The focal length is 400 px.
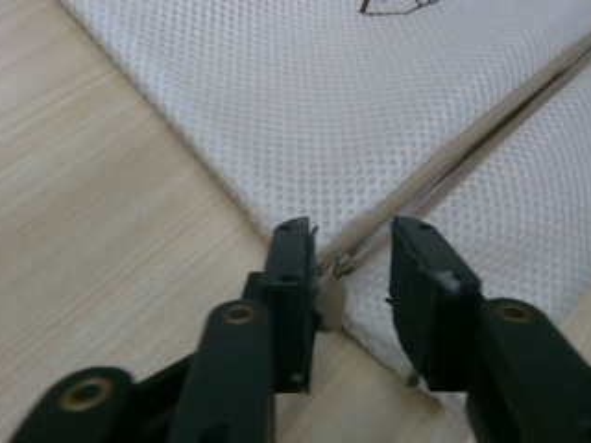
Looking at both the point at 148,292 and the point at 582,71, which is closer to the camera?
the point at 148,292

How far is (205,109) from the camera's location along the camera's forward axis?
161mm

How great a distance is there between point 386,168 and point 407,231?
5.9 centimetres

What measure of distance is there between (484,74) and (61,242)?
0.184 m

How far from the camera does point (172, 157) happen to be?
152 mm

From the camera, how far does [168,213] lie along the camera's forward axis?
0.469 feet

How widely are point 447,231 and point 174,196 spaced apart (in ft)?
0.323

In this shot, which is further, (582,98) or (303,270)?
(582,98)

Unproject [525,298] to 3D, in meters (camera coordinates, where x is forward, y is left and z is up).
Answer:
(0.135, -0.080, -0.027)

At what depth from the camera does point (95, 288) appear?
5.10 inches

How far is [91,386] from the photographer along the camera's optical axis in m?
0.059

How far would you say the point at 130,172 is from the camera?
14.8 cm

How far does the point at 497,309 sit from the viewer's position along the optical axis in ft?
0.224

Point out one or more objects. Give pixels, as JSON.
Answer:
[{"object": "white mesh bag", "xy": [316, 102]}]

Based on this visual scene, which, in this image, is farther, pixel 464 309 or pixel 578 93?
pixel 578 93

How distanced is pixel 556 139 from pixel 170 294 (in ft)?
0.559

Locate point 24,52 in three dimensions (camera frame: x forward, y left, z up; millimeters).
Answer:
(164, 107, 67)

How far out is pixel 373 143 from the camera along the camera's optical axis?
15.8cm
